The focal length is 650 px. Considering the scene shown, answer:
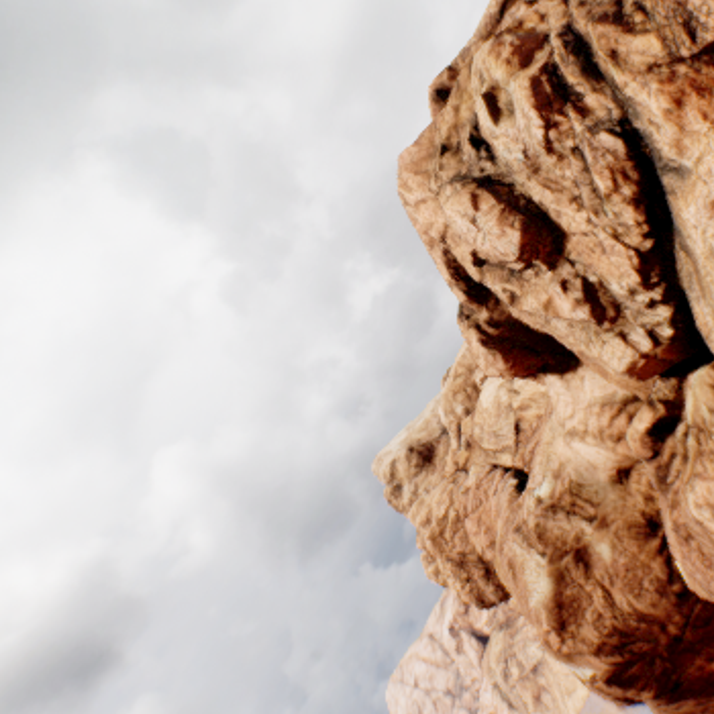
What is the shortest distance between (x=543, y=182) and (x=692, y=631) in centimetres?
2086

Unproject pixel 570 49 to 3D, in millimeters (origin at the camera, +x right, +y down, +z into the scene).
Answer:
(6856, -9523, 18512)

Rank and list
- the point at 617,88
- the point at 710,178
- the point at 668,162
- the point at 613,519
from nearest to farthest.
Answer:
the point at 710,178 < the point at 668,162 < the point at 617,88 < the point at 613,519

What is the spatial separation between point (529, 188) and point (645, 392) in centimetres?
1001

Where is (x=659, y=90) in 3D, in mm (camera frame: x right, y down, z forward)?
(8106, -6942, 15524)

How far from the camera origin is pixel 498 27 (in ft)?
85.7

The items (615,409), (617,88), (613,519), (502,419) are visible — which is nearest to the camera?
(617,88)

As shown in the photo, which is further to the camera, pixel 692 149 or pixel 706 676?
pixel 706 676

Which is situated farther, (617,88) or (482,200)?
(482,200)

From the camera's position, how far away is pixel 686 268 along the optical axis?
17177 mm

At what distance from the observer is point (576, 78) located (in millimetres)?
17751

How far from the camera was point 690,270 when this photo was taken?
1701cm

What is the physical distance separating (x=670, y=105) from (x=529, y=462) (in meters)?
21.5

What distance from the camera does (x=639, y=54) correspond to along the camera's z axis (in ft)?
53.6

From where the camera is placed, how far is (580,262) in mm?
19090

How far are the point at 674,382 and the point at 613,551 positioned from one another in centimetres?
989

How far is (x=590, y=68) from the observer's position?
1783 centimetres

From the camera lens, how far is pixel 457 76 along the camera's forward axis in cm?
2727

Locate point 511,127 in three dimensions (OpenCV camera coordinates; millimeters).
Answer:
(5079, -7207, 19162)

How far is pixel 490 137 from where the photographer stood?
64.4ft

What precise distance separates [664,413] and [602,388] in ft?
17.1

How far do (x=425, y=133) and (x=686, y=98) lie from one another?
12.2 m

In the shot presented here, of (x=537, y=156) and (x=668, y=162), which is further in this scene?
(x=537, y=156)
